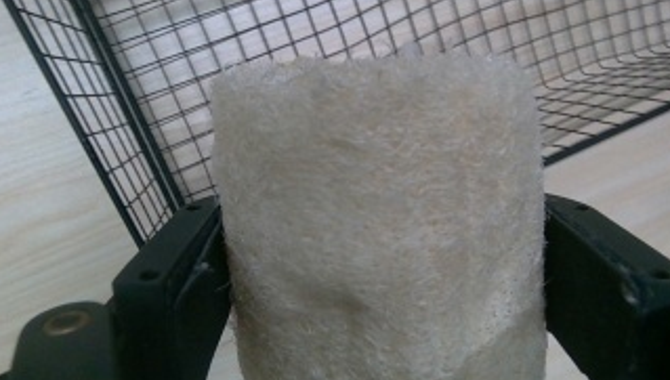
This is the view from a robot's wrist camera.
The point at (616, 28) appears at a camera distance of 27.3cm.
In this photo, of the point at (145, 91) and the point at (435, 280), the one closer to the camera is the point at (435, 280).
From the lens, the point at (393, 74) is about 6.3cm away.
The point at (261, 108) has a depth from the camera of 6.9cm.
